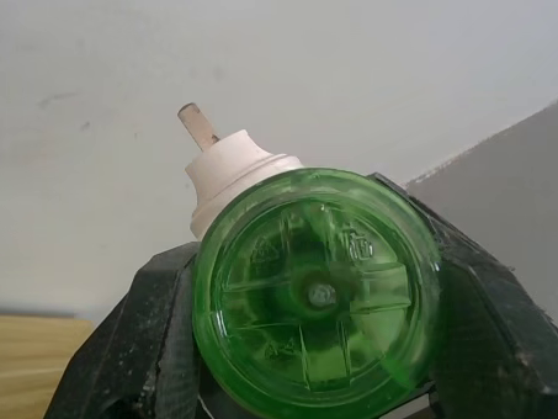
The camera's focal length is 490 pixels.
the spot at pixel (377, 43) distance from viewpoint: 320mm
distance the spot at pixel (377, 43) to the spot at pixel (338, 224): 267mm
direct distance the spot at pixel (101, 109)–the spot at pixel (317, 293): 201mm
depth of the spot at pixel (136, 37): 217mm
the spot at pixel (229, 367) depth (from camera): 79mm
